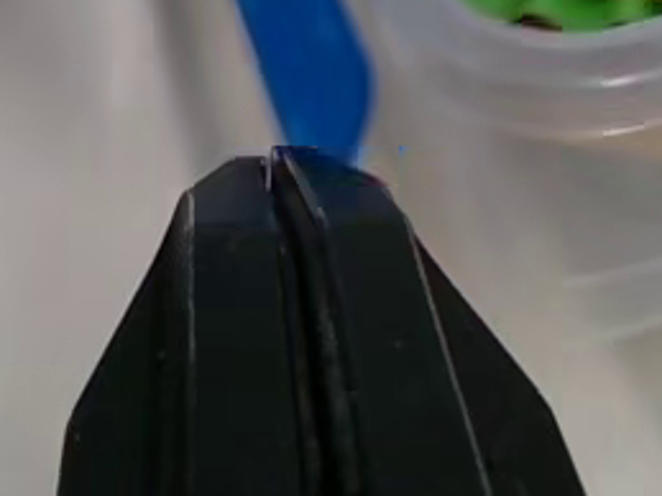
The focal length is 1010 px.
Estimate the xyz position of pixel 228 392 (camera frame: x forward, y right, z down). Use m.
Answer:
(0.064, -0.006, 0.009)

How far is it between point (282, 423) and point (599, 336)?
0.121m

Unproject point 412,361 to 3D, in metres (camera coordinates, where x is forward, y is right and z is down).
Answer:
(0.067, 0.005, 0.007)

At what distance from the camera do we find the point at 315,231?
0.247 ft

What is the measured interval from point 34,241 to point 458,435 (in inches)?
6.00

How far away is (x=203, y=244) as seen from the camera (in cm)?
7.4

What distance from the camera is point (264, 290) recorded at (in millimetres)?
71

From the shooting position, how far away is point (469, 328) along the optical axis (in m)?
0.072

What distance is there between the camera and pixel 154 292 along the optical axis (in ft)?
0.243

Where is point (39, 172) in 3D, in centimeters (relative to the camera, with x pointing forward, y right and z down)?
(21.0, -6.2, -1.6)

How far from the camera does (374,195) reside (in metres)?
0.080

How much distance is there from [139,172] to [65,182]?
0.016m

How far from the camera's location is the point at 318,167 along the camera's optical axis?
3.27 inches

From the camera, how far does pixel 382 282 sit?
0.072 m

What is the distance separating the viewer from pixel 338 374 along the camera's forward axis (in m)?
0.066
